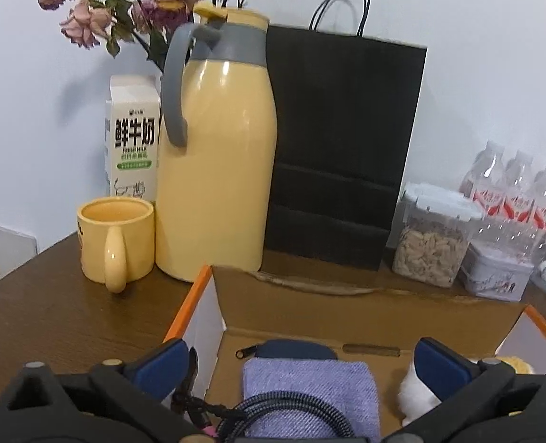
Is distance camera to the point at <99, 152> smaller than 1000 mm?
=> yes
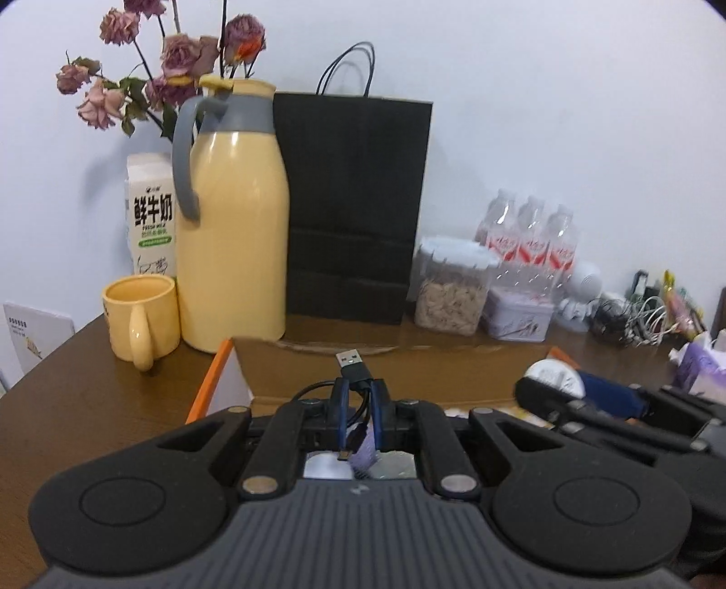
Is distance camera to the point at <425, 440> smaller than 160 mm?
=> yes
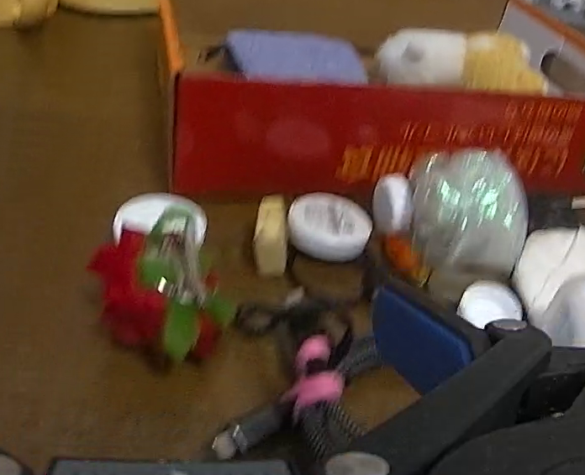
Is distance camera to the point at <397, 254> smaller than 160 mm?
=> no
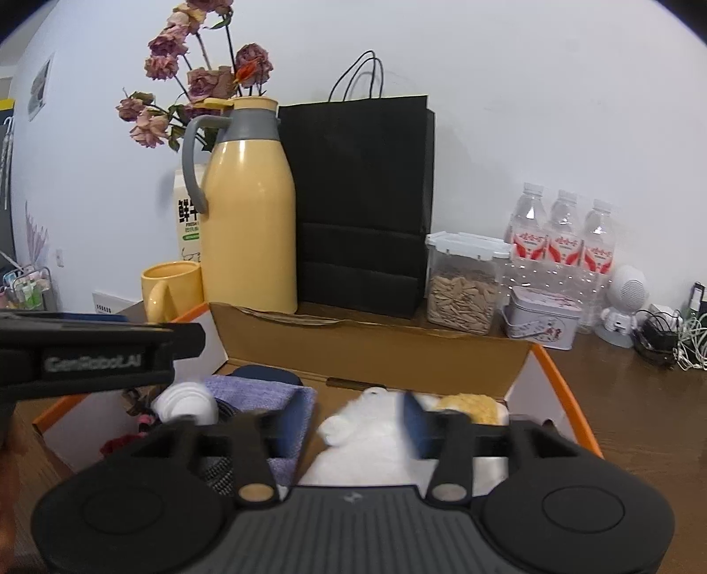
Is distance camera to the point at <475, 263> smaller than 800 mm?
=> yes
